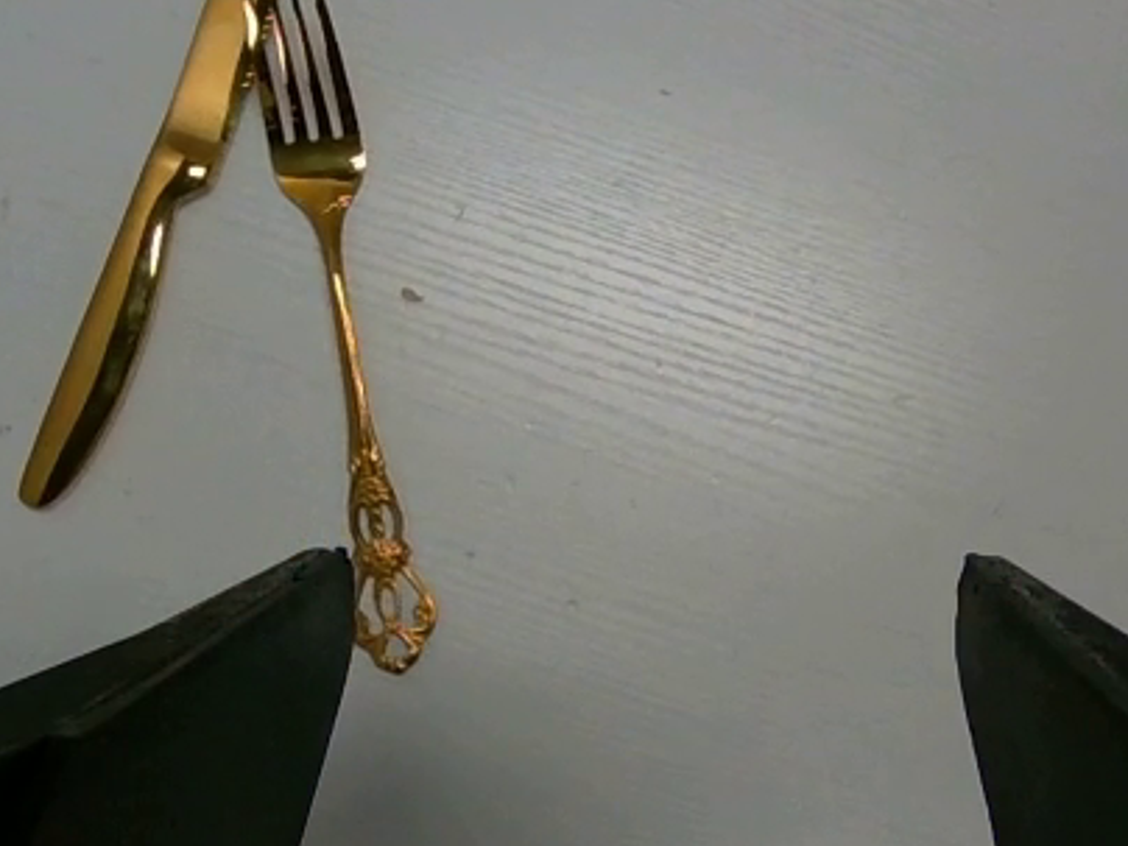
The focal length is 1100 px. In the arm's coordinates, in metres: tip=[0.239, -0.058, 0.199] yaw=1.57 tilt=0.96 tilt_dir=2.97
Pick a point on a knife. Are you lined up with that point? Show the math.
Knife: pixel (185, 163)
Going straight down, the gripper lands at: (533, 545)
Gap right in the picture ≈ -0.101 m
Gap up in the picture ≈ 0.111 m
Picture right, in the arm's axes = (cos(yaw), sin(yaw)) = (cos(1.57), sin(1.57)) = (0.001, 1.000)
Picture up, in the arm's axes = (-sin(yaw), cos(yaw)) = (-1.000, 0.001)
Move = gap right × picture right + gap up × picture up = -0.101 × (0.001, 1.000) + 0.111 × (-1.000, 0.001) = (-0.111, -0.101) m
Target = tip + move = (0.239, -0.058) + (-0.111, -0.101) = (0.128, -0.159) m
Length of the move = √((-0.111)² + (-0.101)²) = 0.150 m
Lined up (within 0.02 m)? 0.150 ≥ 0.02, so no
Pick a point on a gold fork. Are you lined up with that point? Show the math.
Gold fork: pixel (322, 163)
Going straight down, the gripper lands at: (533, 545)
Gap right in the picture ≈ -0.063 m
Gap up in the picture ≈ 0.113 m
Picture right, in the arm's axes = (cos(yaw), sin(yaw)) = (cos(1.57), sin(1.57)) = (0.001, 1.000)
Picture up, in the arm's axes = (-sin(yaw), cos(yaw)) = (-1.000, 0.001)
Move = gap right × picture right + gap up × picture up = -0.063 × (0.001, 1.000) + 0.113 × (-1.000, 0.001) = (-0.113, -0.063) m
Target = tip + move = (0.239, -0.058) + (-0.113, -0.063) = (0.126, -0.121) m
Length of the move = √((-0.113)² + (-0.063)²) = 0.129 m
Lined up (within 0.02 m)? 0.129 ≥ 0.02, so no
